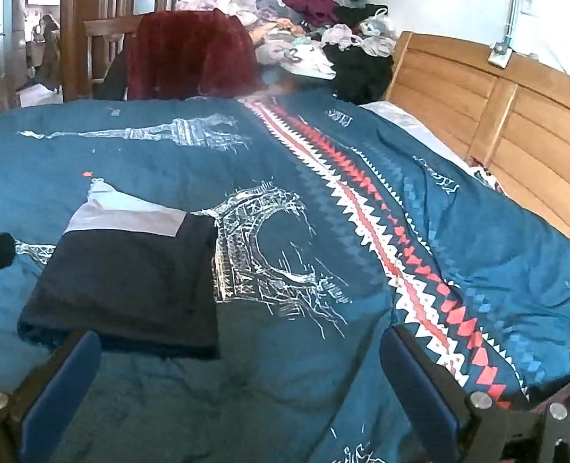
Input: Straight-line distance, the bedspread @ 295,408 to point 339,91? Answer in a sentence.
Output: My estimate is 138.7 cm.
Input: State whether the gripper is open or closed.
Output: The gripper is open.
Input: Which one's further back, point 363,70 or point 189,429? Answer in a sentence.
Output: The more distant is point 363,70.
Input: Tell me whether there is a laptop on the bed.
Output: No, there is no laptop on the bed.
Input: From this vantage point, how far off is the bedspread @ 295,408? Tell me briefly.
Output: Estimated at 32.0 cm.
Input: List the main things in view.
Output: Bed with a patterned cover, folded dark cloth, pile of clothes, wooden bed frame, gripper fingers
